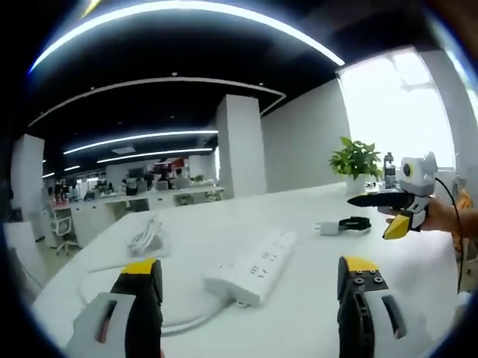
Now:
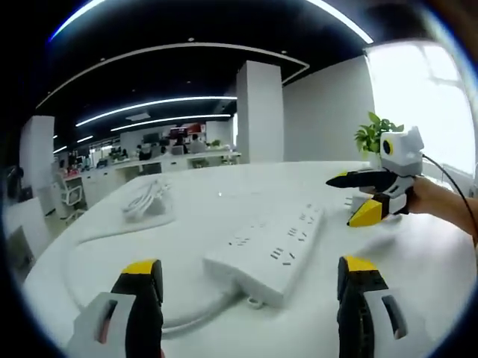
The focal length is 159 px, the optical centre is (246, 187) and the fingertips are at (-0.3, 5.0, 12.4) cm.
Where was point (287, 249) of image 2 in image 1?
[263, 267]
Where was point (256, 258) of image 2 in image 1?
[241, 274]
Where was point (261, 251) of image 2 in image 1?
[245, 269]
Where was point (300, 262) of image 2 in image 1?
[274, 276]
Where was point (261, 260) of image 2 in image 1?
[246, 275]
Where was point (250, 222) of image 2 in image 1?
[236, 250]
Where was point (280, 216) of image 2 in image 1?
[258, 244]
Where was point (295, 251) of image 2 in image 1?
[269, 269]
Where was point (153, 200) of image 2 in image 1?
[153, 237]
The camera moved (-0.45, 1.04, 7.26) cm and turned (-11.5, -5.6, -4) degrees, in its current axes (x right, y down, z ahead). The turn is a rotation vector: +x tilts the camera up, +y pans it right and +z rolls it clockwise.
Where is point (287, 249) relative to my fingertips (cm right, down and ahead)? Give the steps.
In image 1: (263, 267)
Lens distortion: too large to triangulate
Depth by eye: about 14.7 cm
Right of the camera: about 4.1 cm
Down from the camera: about 6.3 cm
Offset = (right, down, depth) - fingertips = (4.1, 6.3, 14.7) - (-0.3, 5.0, 12.4) = (4.4, 1.3, 2.3) cm
Between the fingers? no
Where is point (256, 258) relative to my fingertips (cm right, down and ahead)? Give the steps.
In image 1: (241, 274)
Lens distortion: too large to triangulate
Depth by eye: about 13.5 cm
Right of the camera: about 0.9 cm
Down from the camera: about 6.6 cm
Offset = (right, down, depth) - fingertips = (0.9, 6.6, 13.5) - (-0.3, 5.0, 12.4) = (1.2, 1.6, 1.1) cm
Between the fingers? maybe
